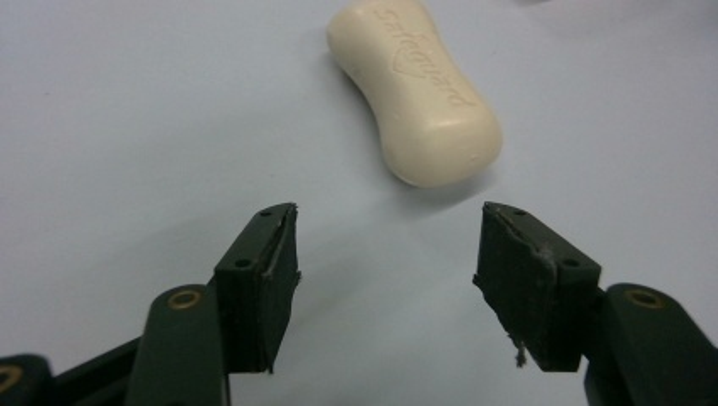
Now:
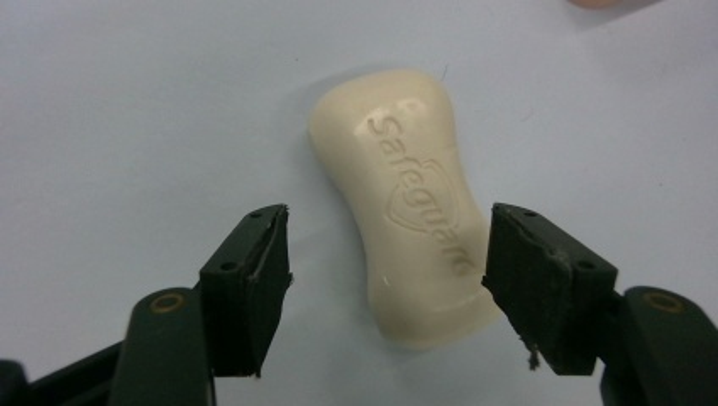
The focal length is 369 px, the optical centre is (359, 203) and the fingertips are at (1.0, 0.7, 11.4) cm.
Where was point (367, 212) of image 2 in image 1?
[377, 73]
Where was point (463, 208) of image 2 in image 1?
[451, 68]
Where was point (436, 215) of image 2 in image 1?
[431, 68]
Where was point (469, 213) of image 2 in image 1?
[457, 73]
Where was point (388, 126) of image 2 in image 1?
[389, 15]
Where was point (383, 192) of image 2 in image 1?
[388, 54]
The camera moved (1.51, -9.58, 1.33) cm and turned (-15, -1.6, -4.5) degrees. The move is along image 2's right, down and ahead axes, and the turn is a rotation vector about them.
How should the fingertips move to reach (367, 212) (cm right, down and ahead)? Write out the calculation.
Same point in image 1: (377, 73)
Lens distortion: small
With the camera's turn undone = (377, 73) rotated by (15, 1.6, 4.5) degrees = (407, -47)
Shift in y = -47 − 212 = -259 px
Pixels from centre = -47 − 203 = -250 px
Depth = (focal length × move down − pixels from centre × move ahead) / shift = (369 × (-9.58) − (-250) × 1.33) / (-259) = (-3535.02 − (-332.5)) / (-259) = -3202.52 / (-259) = 12.4 cm
Right of the camera = (x − centre x) × depth / focal length = (367 − 359) × 12.4 / 369 = 0.3 cm
Down from the camera = (y − centre y) × depth / focal length = (212 − 203) × 12.4 / 369 = 0.3 cm
From the fingertips = (right, down, depth) − fingertips = (0.3, 0.3, 12.4) − (1.0, 0.7, 11.4) = (-0.7, -0.4, 1.0) cm
Would the fingertips close on that exact spot? maybe
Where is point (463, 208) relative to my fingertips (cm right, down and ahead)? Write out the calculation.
Same point in image 1: (451, 68)
Lens distortion: small
With the camera's turn undone = (451, 68) rotated by (15, 1.6, 4.5) degrees = (492, -48)
Shift in y = -48 − 208 = -256 px
Pixels from centre = -48 − 203 = -251 px
Depth = (focal length × move down − pixels from centre × move ahead) / shift = (369 × (-9.58) − (-251) × 1.33) / (-256) = (-3535.02 − (-333.83)) / (-256) = -3201.19 / (-256) = 12.5 cm
Right of the camera = (x − centre x) × depth / focal length = (463 − 359) × 12.5 / 369 = 3.5 cm
Down from the camera = (y − centre y) × depth / focal length = (208 − 203) × 12.5 / 369 = 0.2 cm
From the fingertips = (right, down, depth) − fingertips = (3.5, 0.2, 12.5) − (1.0, 0.7, 11.4) = (2.5, -0.5, 1.1) cm
Would the fingertips close on that exact spot? maybe
